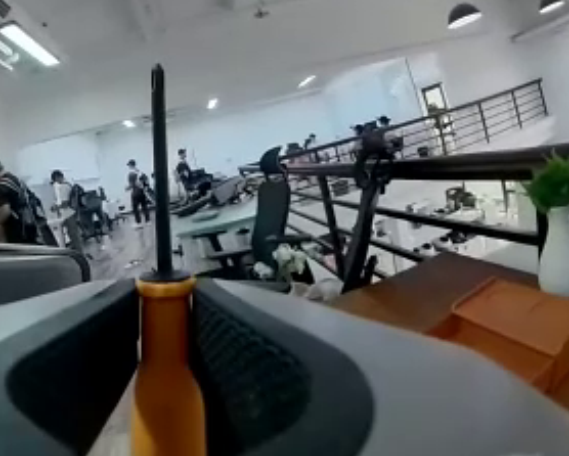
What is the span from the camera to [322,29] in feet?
14.900

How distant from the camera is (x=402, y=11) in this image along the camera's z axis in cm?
475.8

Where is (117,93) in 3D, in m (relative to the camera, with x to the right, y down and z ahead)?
(-2.501, -2.030, 3.962)

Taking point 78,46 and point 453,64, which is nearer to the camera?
point 78,46

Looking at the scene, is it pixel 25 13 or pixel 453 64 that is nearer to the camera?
pixel 25 13

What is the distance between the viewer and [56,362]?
6.2 cm

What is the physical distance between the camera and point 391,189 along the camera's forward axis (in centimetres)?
577.1

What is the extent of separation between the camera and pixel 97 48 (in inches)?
143.19

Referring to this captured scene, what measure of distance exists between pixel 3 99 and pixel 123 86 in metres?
2.170

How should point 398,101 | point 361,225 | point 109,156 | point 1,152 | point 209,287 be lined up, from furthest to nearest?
point 398,101
point 109,156
point 1,152
point 361,225
point 209,287

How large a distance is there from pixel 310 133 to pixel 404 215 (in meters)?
4.467

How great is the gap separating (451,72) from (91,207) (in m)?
7.214

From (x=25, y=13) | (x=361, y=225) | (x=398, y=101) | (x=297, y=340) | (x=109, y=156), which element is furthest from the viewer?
(x=398, y=101)

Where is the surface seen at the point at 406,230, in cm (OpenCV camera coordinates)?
(213.9, 9.0, 581.0)

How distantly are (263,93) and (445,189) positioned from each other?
4.053 m

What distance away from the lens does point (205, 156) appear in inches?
205.40

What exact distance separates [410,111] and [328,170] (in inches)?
190.83

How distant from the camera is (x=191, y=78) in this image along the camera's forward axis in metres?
4.273

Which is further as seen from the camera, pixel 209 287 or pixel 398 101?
pixel 398 101

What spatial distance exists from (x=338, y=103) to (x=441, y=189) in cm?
260.7

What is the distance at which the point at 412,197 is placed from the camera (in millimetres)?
5950

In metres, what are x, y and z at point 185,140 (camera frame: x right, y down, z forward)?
(-1.666, -1.488, 5.028)

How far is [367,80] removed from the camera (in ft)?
18.164
